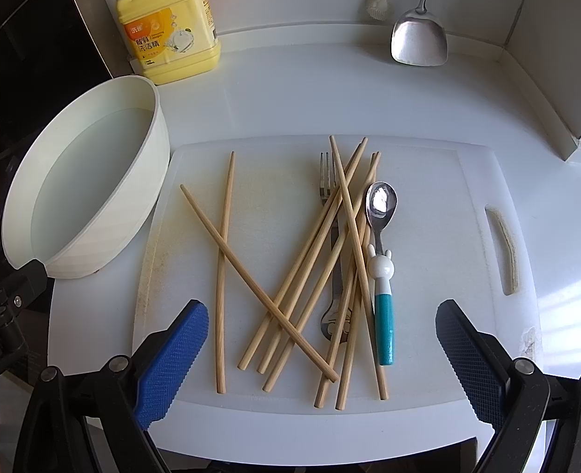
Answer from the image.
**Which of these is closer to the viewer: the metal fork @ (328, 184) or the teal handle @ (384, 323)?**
Looks like the teal handle.

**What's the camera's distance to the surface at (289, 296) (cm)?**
Depth: 23.0 centimetres.

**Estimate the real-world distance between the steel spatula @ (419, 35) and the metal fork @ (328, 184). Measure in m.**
Approximately 0.301 metres.

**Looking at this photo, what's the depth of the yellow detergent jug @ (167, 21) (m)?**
Estimated at 0.300 metres.

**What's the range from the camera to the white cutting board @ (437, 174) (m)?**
Its depth is about 0.267 metres.

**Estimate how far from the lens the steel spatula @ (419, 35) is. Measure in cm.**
32.0 centimetres.

